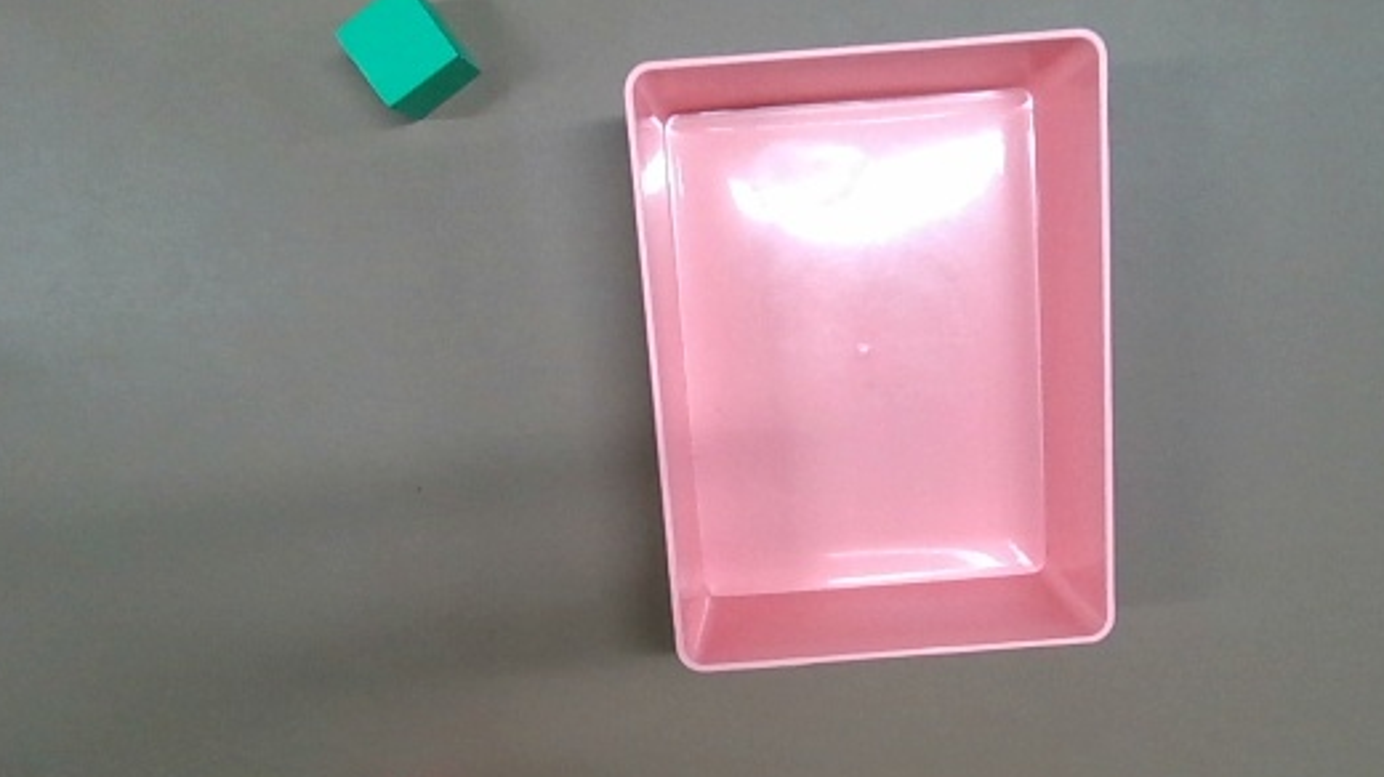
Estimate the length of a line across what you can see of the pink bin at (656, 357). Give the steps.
Real size: about 32.3 cm
Edge pixels: (863, 49), (910, 656)
Size in the image = sqrt((910 - 863)^2 + (656 - 49)^2) = 609 px
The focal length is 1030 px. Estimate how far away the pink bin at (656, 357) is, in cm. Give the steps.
Depth = focal length * real size / size in the image = 1030 * 32.3 / 609 = 54.6 cm
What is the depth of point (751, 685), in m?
0.673
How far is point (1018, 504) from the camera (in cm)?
64.8
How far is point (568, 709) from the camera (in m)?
0.677
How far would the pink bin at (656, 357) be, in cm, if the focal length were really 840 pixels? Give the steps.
Depth = focal length * real size / size in the image = 840 * 32.3 / 609 = 44.6 cm
